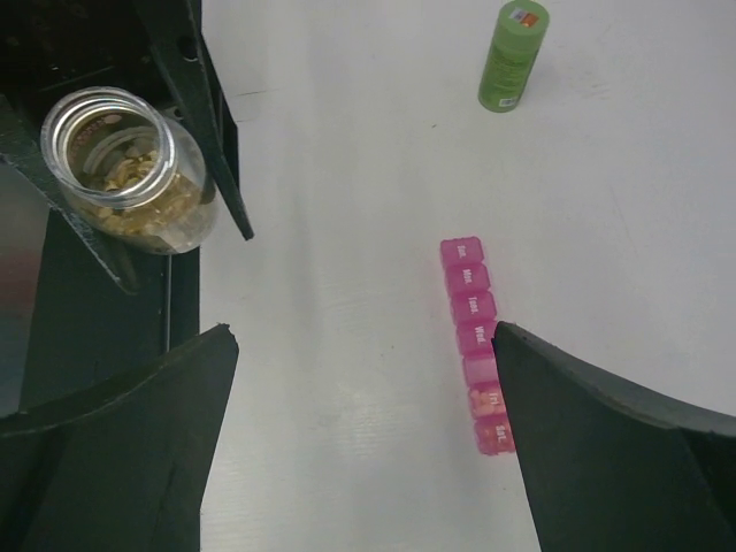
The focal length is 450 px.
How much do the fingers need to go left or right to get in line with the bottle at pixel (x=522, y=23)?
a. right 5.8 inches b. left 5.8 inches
a
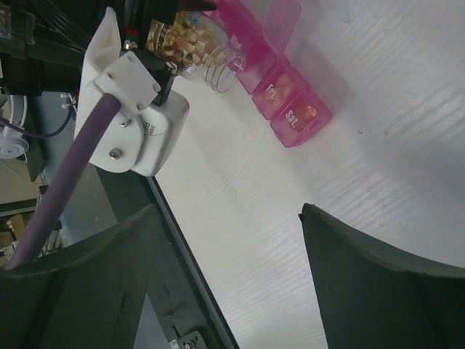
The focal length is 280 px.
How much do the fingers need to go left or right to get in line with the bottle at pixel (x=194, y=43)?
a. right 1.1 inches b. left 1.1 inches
b
